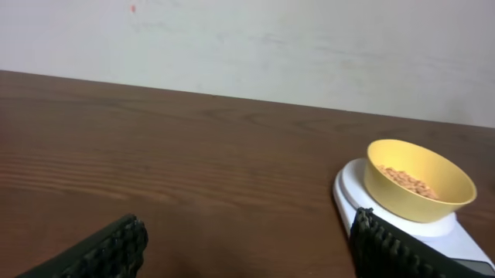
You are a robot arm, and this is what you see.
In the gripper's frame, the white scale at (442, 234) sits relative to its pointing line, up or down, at 0.155m down.
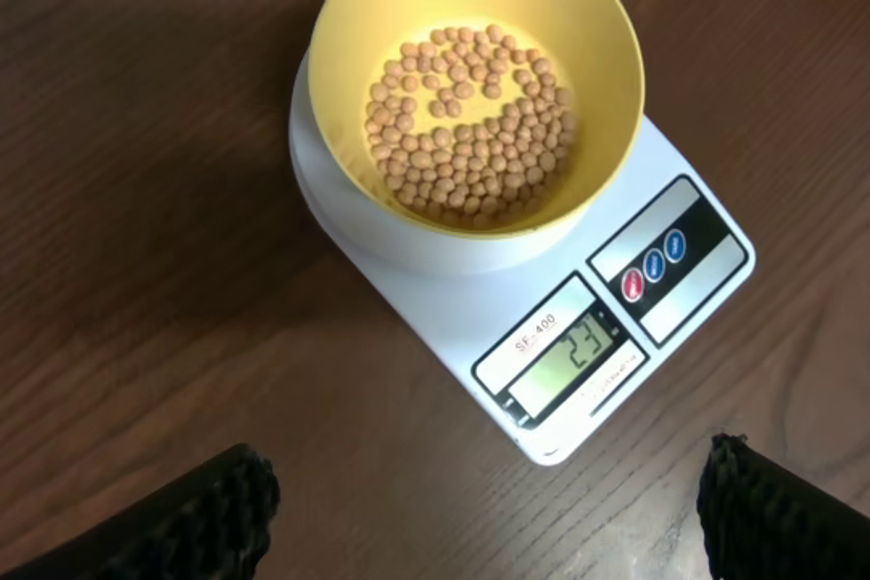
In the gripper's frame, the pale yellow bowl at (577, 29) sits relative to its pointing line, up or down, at 0.074m up.
